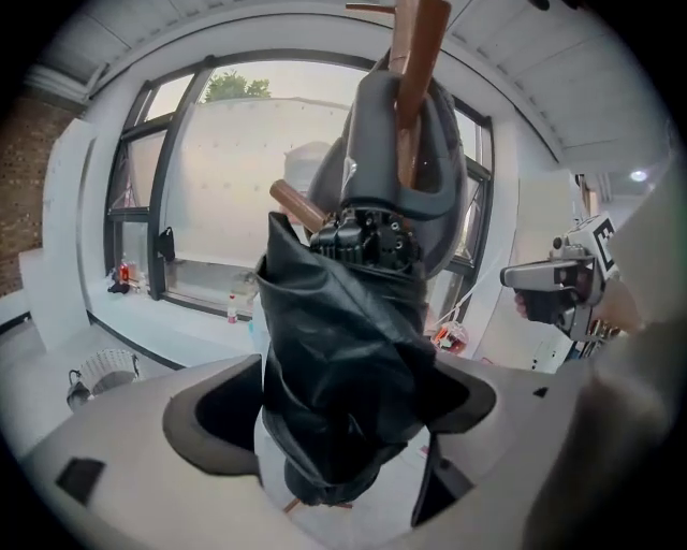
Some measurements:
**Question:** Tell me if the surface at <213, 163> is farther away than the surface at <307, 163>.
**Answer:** yep

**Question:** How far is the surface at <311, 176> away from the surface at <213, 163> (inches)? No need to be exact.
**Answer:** about 42 inches

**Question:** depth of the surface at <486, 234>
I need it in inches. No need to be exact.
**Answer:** about 42 inches

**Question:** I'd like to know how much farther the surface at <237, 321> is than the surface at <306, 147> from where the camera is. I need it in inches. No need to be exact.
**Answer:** about 24 inches

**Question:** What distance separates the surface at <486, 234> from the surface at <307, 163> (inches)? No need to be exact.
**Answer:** about 59 inches

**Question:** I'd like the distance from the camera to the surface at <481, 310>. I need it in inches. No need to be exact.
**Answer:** about 41 inches

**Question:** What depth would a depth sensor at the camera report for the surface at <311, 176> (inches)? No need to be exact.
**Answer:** about 16 inches

